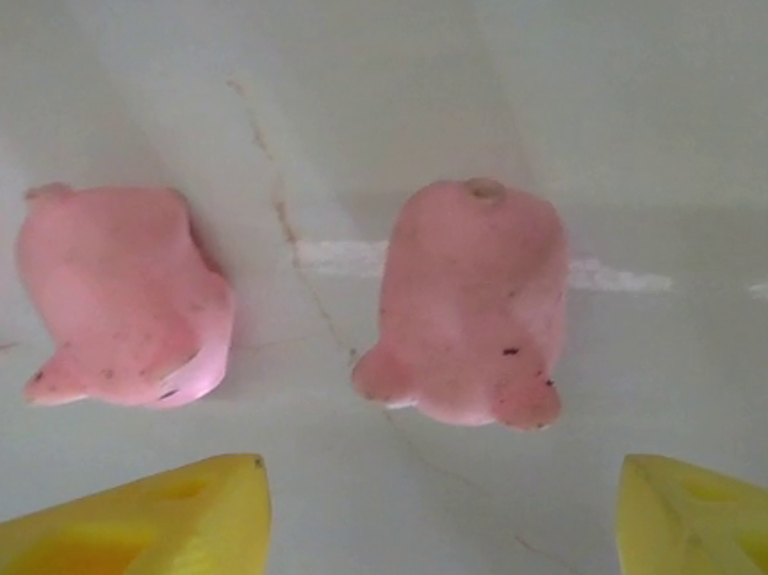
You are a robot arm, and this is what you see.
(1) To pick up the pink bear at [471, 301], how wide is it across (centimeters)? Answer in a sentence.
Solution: The pink bear at [471, 301] is roughly 3.2 cm across.
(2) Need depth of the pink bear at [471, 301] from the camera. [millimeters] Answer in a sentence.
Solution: The pink bear at [471, 301] is at a depth of 111 mm.
